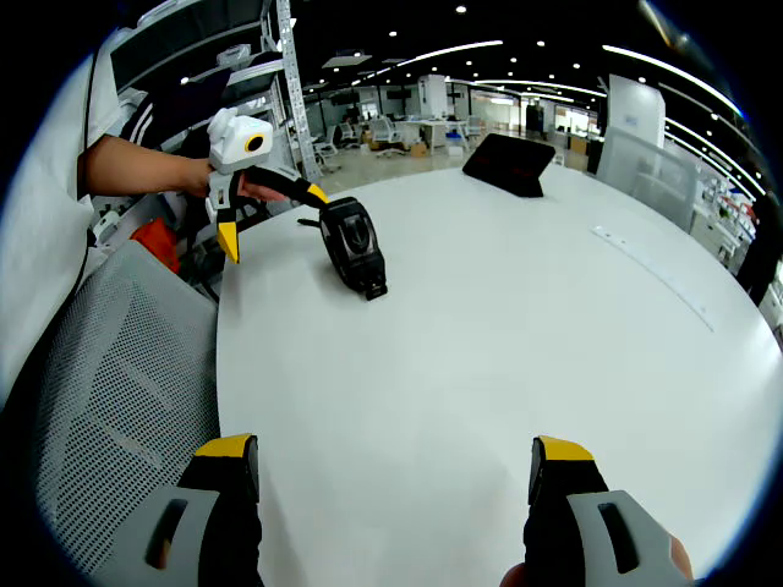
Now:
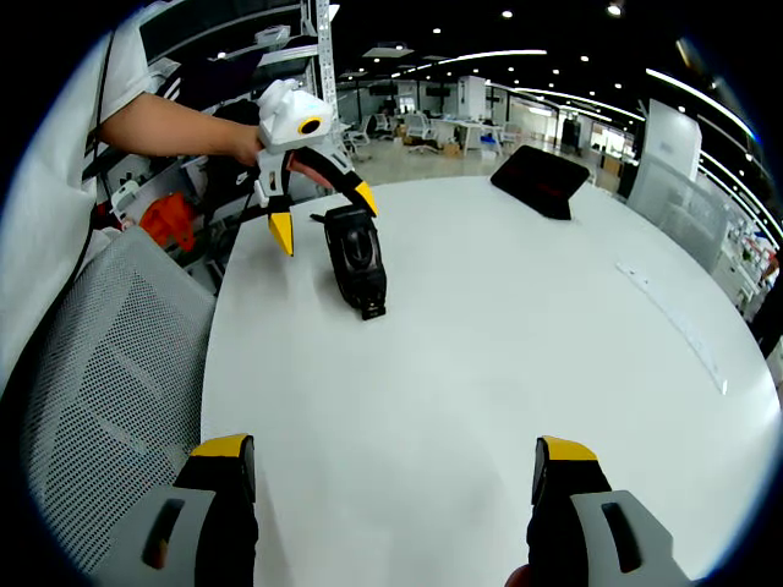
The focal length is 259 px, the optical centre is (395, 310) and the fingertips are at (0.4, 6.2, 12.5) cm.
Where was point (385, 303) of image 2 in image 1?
[386, 282]
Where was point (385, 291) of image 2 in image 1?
[385, 272]
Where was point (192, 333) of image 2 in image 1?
[198, 340]
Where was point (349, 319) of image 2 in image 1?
[352, 302]
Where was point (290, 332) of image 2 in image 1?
[297, 320]
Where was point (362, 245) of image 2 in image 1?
[360, 229]
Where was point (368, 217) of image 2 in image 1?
[361, 206]
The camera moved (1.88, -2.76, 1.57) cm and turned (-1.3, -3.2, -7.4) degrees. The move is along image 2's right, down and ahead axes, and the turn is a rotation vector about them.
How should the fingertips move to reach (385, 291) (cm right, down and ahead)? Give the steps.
Match in image 1: (385, 272)
Lens distortion: small
With the camera's turn undone = (385, 272) rotated by (1.3, 3.2, 7.4) degrees = (405, 266)
Shift in y = 266 - 291 = -25 px
Pixels from centre = 266 - 310 = -44 px
Depth = (focal length * move down - pixels from centre * move ahead) / shift = (259 * (-2.76) - (-44) * 1.57) / (-25) = (-714.84 - (-69.08)) / (-25) = -645.76 / (-25) = 25.8 cm
Right of the camera = (x - centre x) * depth / focal length = (385 - 395) * 25.8 / 259 = -1.0 cm
Down from the camera = (y - centre y) * depth / focal length = (291 - 310) * 25.8 / 259 = -1.9 cm
From the fingertips = (right, down, depth) - fingertips = (-1.0, -1.9, 25.8) - (0.4, 6.2, 12.5) = (-1.4, -8.1, 13.3) cm
Between the fingers? no
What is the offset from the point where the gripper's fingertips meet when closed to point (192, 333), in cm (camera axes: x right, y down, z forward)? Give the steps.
Match in image 1: (198, 340)
Lens distortion: too large to triangulate
Depth: about 23.5 cm
Right of the camera: about -23.7 cm
Down from the camera: about 2.7 cm
From the fingertips = (right, down, depth) - fingertips = (-23.7, 2.7, 23.5) - (0.4, 6.2, 12.5) = (-24.1, -3.5, 11.0) cm
Between the fingers? no
